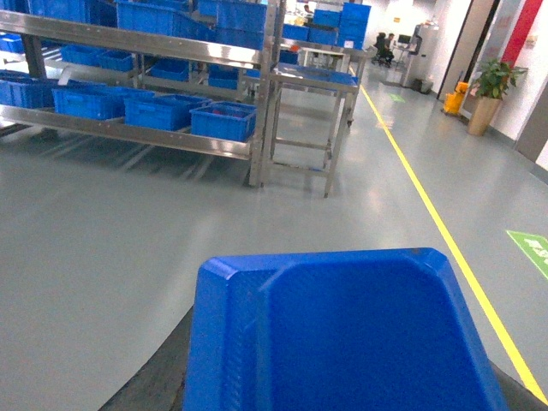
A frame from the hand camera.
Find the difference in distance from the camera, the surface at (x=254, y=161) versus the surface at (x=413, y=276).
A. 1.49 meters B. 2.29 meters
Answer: B.
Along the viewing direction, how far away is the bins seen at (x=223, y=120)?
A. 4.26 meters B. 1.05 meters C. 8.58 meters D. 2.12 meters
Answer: D.
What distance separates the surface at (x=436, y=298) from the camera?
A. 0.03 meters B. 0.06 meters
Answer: B.
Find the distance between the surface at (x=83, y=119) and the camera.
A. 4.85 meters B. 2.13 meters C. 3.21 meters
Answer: B.
